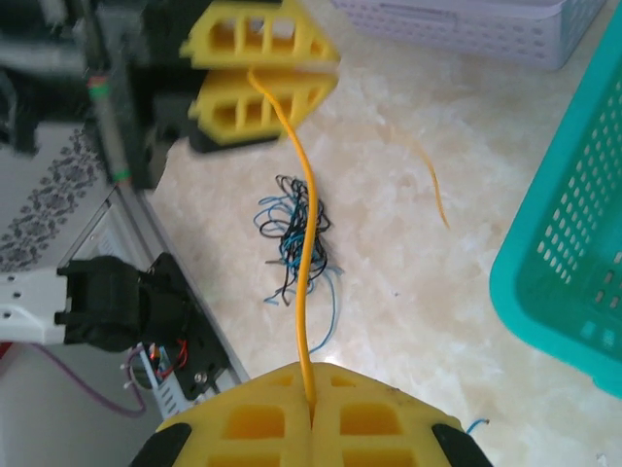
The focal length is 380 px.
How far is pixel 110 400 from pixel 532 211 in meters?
0.560

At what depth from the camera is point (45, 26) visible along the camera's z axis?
0.126m

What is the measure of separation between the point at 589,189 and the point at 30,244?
764 millimetres

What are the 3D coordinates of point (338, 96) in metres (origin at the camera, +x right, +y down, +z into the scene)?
(0.033, -0.167, 0.452)

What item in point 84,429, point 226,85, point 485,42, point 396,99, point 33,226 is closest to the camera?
point 226,85

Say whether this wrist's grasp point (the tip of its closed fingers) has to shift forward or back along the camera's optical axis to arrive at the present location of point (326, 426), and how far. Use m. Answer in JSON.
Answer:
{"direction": "back", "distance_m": 0.030}

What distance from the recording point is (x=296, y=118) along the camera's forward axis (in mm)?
162

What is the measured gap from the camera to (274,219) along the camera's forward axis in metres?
0.452

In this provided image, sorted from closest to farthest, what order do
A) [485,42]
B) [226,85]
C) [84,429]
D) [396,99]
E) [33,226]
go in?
[226,85], [485,42], [396,99], [84,429], [33,226]

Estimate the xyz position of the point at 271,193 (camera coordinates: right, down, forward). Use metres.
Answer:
(-0.048, -0.054, 0.466)

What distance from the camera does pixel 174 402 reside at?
0.456 m

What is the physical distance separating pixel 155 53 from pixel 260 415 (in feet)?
0.378

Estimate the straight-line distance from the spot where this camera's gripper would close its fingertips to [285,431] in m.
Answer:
0.031

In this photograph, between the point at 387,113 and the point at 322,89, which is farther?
the point at 387,113

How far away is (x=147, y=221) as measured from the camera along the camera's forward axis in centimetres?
58.8

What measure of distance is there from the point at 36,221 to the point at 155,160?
2.000 ft

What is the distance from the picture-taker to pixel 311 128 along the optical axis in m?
0.460

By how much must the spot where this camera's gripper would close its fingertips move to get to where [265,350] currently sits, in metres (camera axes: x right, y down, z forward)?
(-0.049, 0.085, 0.313)

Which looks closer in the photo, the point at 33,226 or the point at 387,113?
the point at 387,113

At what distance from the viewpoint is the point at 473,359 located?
30.1 cm

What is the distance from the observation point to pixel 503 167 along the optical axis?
0.329 metres

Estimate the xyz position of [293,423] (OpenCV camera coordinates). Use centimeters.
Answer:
(-0.3, 3.2, 6.5)

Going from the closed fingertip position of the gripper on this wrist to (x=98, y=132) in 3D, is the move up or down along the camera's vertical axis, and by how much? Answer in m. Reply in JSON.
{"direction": "up", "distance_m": 0.074}

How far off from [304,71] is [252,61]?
27mm

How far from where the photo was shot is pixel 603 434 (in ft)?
0.816

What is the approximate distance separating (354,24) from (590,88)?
304mm

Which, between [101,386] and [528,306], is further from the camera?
[101,386]
